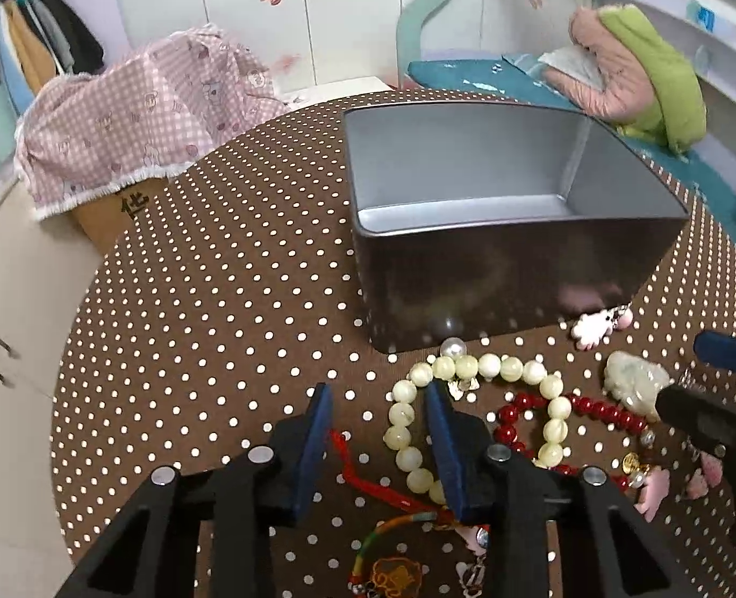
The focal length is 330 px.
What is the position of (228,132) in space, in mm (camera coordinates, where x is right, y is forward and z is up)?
(-479, 951, 571)

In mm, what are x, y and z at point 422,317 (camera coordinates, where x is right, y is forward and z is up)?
(20, 120, -7)

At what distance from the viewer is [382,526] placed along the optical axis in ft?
0.311

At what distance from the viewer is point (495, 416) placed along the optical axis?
4.64 inches

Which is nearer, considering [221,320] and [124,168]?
[221,320]

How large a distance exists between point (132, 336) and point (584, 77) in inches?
59.13

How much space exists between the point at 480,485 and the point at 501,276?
6.7 cm

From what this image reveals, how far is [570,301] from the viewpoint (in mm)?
124

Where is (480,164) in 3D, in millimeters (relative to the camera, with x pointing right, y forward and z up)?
(63, 168, 77)

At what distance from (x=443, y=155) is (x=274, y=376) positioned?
0.140 meters

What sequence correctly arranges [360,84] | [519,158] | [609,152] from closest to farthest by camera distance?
[609,152]
[519,158]
[360,84]

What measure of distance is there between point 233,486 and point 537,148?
0.206m

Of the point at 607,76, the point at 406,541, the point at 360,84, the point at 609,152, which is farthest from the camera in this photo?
the point at 360,84

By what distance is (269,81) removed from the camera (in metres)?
0.967

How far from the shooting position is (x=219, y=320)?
0.157 meters

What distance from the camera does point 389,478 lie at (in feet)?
0.355

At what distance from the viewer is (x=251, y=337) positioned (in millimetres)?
149

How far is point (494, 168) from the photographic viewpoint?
17.1 centimetres

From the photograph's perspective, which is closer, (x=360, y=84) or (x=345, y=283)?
(x=345, y=283)

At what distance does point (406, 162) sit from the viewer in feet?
0.542

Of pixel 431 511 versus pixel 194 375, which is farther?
pixel 194 375

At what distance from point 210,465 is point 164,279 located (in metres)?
0.121

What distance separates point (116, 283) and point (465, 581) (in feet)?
0.852
